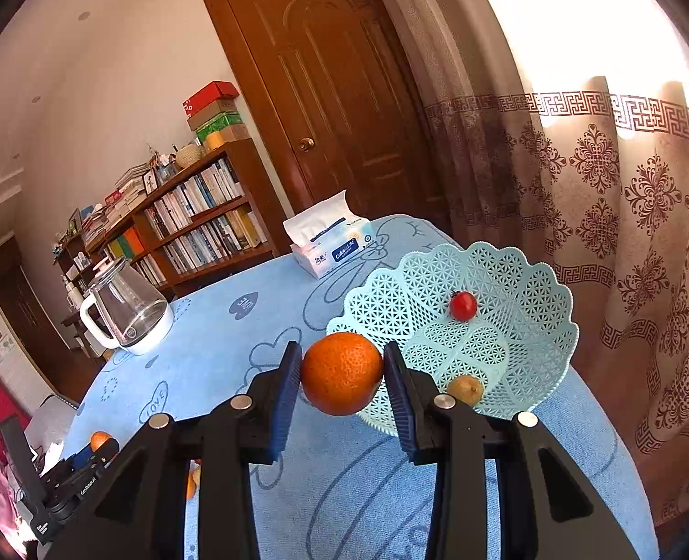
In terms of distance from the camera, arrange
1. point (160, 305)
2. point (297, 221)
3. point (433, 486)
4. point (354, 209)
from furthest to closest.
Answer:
point (354, 209) > point (160, 305) > point (297, 221) > point (433, 486)

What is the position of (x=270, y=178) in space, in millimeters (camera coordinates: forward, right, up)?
(1346, -382, 523)

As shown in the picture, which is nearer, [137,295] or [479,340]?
[479,340]

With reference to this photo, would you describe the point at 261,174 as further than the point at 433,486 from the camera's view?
Yes

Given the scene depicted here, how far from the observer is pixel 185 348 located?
0.42 m

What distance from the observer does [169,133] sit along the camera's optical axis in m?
1.20

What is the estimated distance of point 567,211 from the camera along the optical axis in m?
0.45

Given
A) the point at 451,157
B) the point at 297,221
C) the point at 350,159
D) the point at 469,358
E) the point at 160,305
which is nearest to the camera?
the point at 469,358

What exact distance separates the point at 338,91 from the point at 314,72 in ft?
0.51

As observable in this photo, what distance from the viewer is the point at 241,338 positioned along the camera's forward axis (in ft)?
1.28

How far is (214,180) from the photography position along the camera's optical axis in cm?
121.0

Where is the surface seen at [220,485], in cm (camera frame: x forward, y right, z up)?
(4.5, -2.7, -4.5)

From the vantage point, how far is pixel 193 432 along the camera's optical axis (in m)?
0.07

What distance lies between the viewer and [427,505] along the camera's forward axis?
0.14 m

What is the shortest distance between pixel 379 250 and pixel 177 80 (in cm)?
155.5

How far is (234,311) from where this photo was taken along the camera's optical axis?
47.3 centimetres

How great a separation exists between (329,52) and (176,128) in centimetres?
91.9

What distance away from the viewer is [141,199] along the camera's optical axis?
4.033ft

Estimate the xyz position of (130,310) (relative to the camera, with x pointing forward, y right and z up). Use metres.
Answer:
(0.448, -0.436, -0.063)

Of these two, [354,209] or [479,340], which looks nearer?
[479,340]

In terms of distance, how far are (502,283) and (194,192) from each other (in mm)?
1447

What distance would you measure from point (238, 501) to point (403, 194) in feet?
4.53

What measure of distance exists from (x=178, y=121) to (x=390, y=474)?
5.633ft
